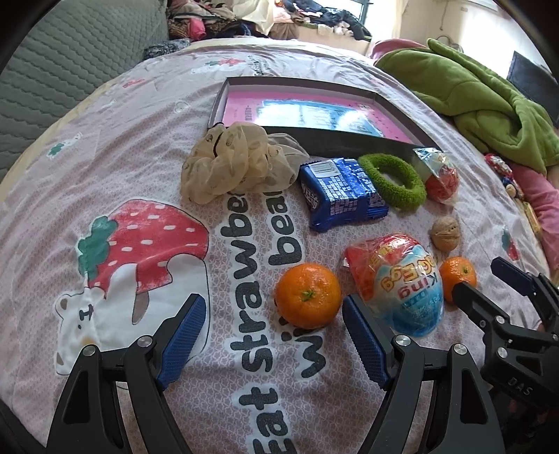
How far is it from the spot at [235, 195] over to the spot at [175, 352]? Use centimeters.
12.3 centimeters
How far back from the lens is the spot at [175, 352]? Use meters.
0.074 meters
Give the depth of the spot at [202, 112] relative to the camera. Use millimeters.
257 millimeters
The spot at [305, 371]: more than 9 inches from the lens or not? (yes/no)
No
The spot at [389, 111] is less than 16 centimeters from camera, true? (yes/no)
No
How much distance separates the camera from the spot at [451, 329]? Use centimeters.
11.6 centimeters
